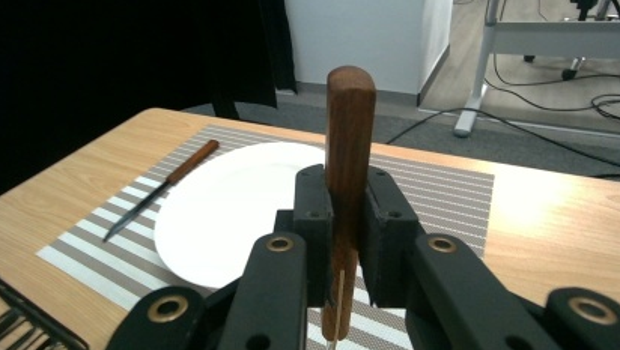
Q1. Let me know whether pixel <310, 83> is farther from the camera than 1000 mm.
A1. yes

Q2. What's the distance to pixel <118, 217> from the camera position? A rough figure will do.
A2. 405 mm

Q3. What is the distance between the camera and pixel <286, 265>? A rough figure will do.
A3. 64 mm

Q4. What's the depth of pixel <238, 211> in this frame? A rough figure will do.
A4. 373 mm

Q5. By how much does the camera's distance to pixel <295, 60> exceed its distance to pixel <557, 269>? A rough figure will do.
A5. 1673 mm

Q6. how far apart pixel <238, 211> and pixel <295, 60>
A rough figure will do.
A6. 1730 mm

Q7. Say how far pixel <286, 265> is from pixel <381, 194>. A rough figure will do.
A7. 35 mm

